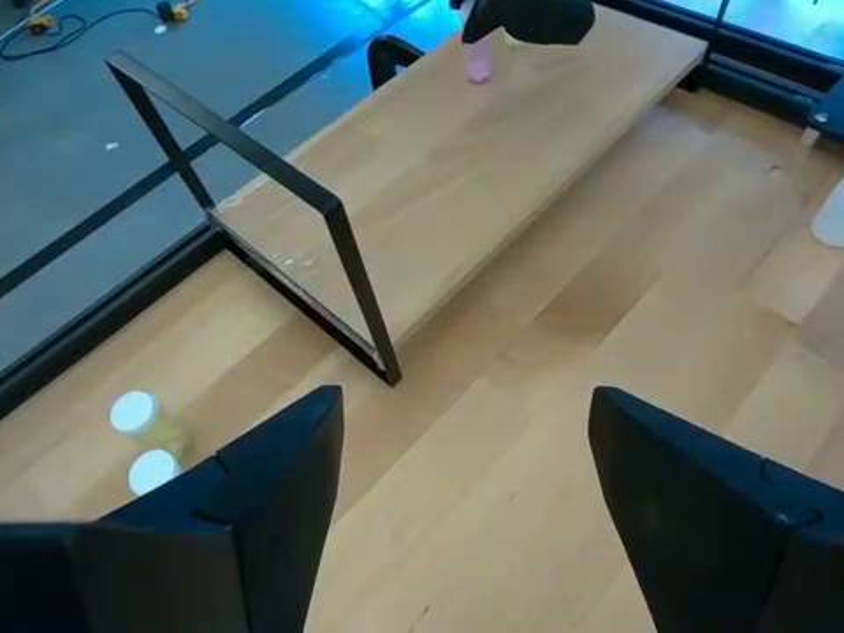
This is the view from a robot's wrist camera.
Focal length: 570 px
[request] Determine how far the end effector tips are from the pink bottle at (x=479, y=65).
(1) 0.99 m (2) 0.67 m (3) 0.45 m (4) 0.30 m
[reply] 3
